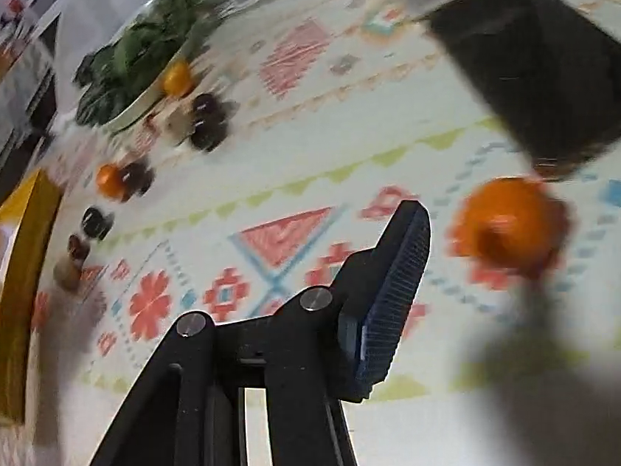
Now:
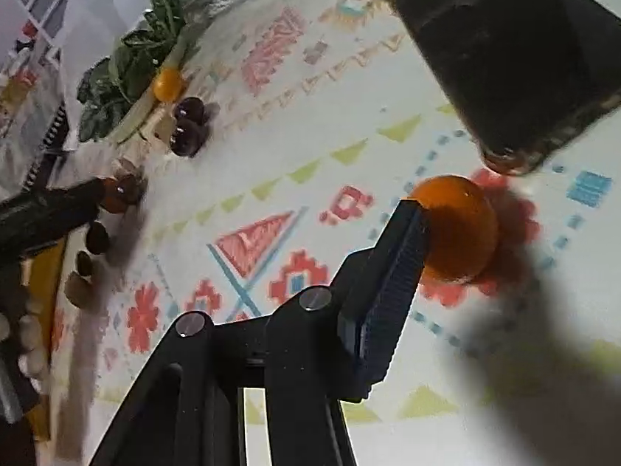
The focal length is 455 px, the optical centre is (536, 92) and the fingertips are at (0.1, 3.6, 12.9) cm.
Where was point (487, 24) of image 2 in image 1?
[529, 53]
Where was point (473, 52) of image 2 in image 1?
[517, 75]
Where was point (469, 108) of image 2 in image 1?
[513, 123]
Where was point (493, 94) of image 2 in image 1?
[536, 112]
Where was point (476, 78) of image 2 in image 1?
[520, 98]
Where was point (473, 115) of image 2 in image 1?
[517, 129]
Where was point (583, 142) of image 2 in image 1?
[609, 156]
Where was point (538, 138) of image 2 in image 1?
[574, 151]
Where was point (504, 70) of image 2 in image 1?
[542, 93]
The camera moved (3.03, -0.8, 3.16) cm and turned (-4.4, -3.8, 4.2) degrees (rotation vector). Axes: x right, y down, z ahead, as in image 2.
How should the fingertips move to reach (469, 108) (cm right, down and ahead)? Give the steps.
Match in image 1: (513, 123)
Lens distortion: small
Without the rotation = (513, 123) rotated by (4.4, 3.8, -4.2) degrees = (544, 89)
Shift in x = 544 - 469 = 75 px
Pixels from centre = 544 - 536 = 8 px
Depth = (focal length × move right - pixels from centre × move ahead) / shift = (455 × 3.03 - 8 × 3.16) / 75 = (1378.65 - 25.28) / 75 = 1353.37 / 75 = 18.0 cm
Right of the camera = (x - centre x) × depth / focal length = (469 - 536) × 18.0 / 455 = -2.7 cm
Down from the camera = (y - centre y) × depth / focal length = (108 - 92) × 18.0 / 455 = 0.6 cm
Offset = (right, down, depth) - fingertips = (-2.7, 0.6, 18.0) - (0.1, 3.6, 12.9) = (-2.8, -3.0, 5.1) cm
If I closed now, would that point be between the fingertips? no
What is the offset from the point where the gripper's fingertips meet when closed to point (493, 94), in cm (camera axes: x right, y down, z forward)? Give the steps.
Match in image 1: (536, 112)
Lens distortion: small
Without the rotation = (536, 112) rotated by (4.4, 3.8, -4.2) degrees = (566, 76)
Shift in x = 566 - 493 = 73 px
Pixels from centre = 566 - 536 = 30 px
Depth = (focal length × move right - pixels from centre × move ahead) / shift = (455 × 3.03 - 30 × 3.16) / 73 = (1378.65 - 94.8) / 73 = 1283.85 / 73 = 17.6 cm
Right of the camera = (x - centre x) × depth / focal length = (493 - 536) × 17.6 / 455 = -1.7 cm
Down from the camera = (y - centre y) × depth / focal length = (94 - 92) × 17.6 / 455 = 0.1 cm
Offset = (right, down, depth) - fingertips = (-1.7, 0.1, 17.6) - (0.1, 3.6, 12.9) = (-1.8, -3.5, 4.7) cm
If I closed now, would that point be between the fingertips? no
